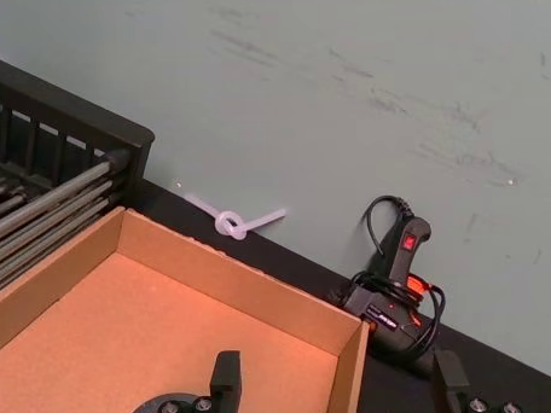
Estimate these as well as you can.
1. Give the depth of point (100, 135) relative to the camera. Give it in cm. Say it as you would aloud.
Thirty-five centimetres.
2. what depth is point (398, 409) at
Give it in cm. Say it as you would aloud.
Thirty-three centimetres.
3. What's the distance to point (90, 232) from the camera position, in cm? Say it as you would aloud.
Thirty-two centimetres.
4. Which is nearer to the camera, would you say: point (36, 325) or point (386, 111)?
Point (36, 325).
5. Please verify whether the lens is less than 21 centimetres from point (158, 350). Answer yes or no.
No.
6. Looking at this photo, what's the depth of point (381, 345), in cm? Say it as you would aloud.
Thirty-six centimetres.
